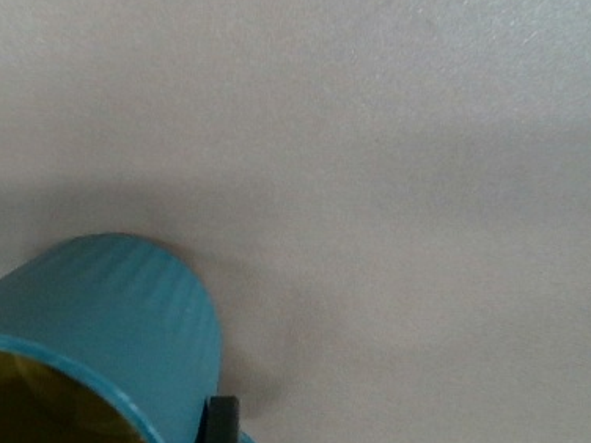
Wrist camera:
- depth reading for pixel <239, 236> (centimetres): 20.1
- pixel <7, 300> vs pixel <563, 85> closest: pixel <7, 300>
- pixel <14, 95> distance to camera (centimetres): 18.9
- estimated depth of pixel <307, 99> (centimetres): 19.4
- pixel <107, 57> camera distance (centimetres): 19.0
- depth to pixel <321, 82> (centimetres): 19.3
